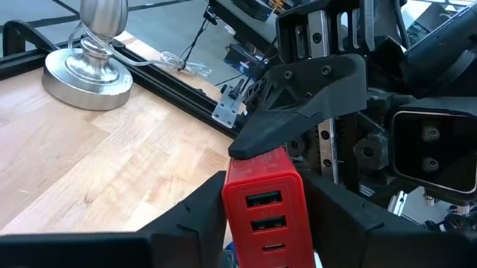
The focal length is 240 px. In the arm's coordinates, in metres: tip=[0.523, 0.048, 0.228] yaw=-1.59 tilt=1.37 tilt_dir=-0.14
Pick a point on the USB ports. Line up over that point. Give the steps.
USB ports: pixel (262, 199)
Spot straight below the gripper: (262, 178)
Offset right in the image ~ -0.008 m
Offset up in the image ~ -0.024 m
Image right, in the arm's axes = (cos(yaw), sin(yaw)) = (cos(-1.59), sin(-1.59)) = (-0.019, -1.000)
Image up, in the arm's axes = (-sin(yaw), cos(yaw)) = (1.000, -0.019)
Move = offset right * image right + offset up * image up = -0.008 * (-0.019, -1.000) + (-0.024) * (1.000, -0.019) = (-0.024, 0.008) m
Goal = tip + move = (0.523, 0.048) + (-0.024, 0.008) = (0.499, 0.056) m
Length of the move = sqrt((-0.024)**2 + 0.008**2) = 0.025 m
Already lined up (within 0.02 m)? 0.025 >= 0.02, so no
